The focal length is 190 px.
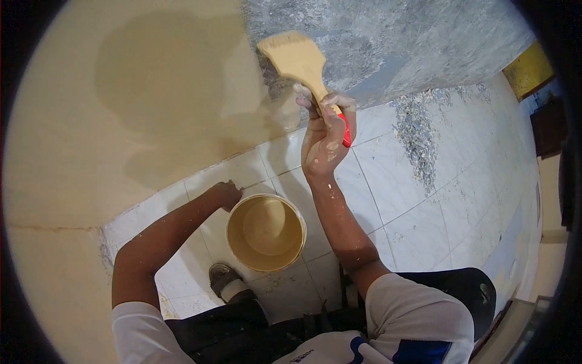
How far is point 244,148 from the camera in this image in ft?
1.985

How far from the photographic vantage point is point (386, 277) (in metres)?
0.255

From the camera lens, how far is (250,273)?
0.560 meters

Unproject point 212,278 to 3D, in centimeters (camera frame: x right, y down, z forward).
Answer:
(-26.1, 32.6, 54.5)

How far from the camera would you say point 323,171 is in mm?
251

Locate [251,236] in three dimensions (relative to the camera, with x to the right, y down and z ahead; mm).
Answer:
(-115, 161, 548)

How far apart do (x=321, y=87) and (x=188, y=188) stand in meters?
0.580

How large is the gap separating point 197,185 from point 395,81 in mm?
776

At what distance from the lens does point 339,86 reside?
0.428m

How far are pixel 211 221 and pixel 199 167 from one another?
0.635 feet

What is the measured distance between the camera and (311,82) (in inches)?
8.65

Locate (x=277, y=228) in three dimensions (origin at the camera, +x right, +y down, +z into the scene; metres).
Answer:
(-0.033, 0.133, 0.548)

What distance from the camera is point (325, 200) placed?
0.296 meters

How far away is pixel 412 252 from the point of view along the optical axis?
22.05 inches

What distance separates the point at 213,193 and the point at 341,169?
1.346ft

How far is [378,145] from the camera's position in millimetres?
618

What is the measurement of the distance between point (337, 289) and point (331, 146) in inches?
20.62
